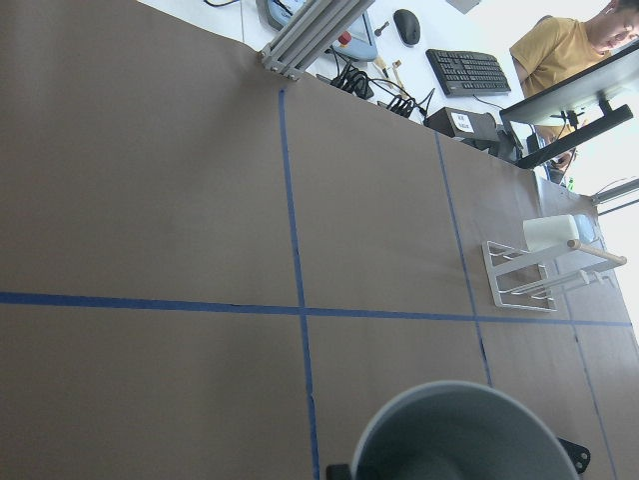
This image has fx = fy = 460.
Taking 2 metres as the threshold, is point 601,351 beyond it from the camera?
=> No
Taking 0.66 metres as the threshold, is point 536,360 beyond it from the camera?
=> Yes
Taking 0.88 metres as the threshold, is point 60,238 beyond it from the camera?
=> No
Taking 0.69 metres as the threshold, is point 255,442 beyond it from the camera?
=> No
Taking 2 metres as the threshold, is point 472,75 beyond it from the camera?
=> No
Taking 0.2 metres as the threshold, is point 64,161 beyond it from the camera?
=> Yes
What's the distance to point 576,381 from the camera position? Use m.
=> ~1.004 metres
